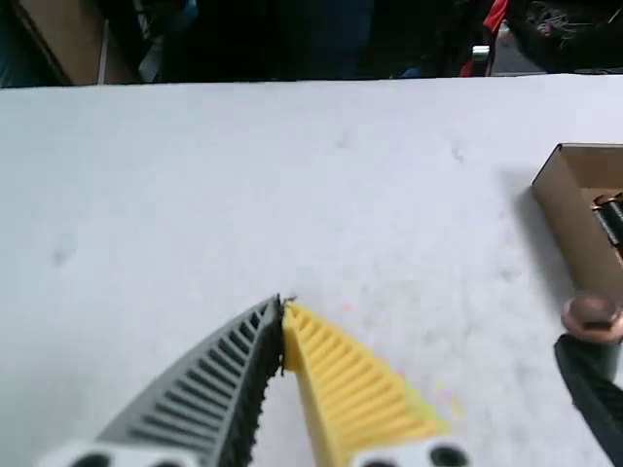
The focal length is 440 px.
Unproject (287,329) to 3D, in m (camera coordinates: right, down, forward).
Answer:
(-0.007, 0.025, 0.116)

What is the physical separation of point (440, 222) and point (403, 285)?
7.3cm

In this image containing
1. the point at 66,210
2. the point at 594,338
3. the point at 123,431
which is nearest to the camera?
the point at 123,431

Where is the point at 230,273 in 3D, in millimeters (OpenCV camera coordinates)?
(-62, 29, 326)

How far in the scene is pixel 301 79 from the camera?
533mm

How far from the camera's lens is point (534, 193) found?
1.289 feet

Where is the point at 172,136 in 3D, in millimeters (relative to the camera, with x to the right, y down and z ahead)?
(-132, -92, 414)

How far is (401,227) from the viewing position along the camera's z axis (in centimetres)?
36.2

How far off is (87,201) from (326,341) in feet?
1.046

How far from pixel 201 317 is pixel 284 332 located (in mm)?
201

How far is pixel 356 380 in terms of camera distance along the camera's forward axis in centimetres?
9.5

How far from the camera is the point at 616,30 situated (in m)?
1.496

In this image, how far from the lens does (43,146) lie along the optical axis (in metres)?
0.397

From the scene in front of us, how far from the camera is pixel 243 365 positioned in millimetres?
100

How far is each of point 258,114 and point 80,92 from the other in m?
0.183

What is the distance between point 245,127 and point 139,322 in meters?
0.215

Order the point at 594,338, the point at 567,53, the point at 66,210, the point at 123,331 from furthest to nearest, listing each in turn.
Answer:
1. the point at 567,53
2. the point at 66,210
3. the point at 123,331
4. the point at 594,338

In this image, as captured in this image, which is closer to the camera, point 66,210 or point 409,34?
point 66,210

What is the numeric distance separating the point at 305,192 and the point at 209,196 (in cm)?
8.1

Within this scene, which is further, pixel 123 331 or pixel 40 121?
pixel 40 121

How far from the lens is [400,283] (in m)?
0.329

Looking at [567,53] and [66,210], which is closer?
[66,210]

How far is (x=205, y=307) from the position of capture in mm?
308
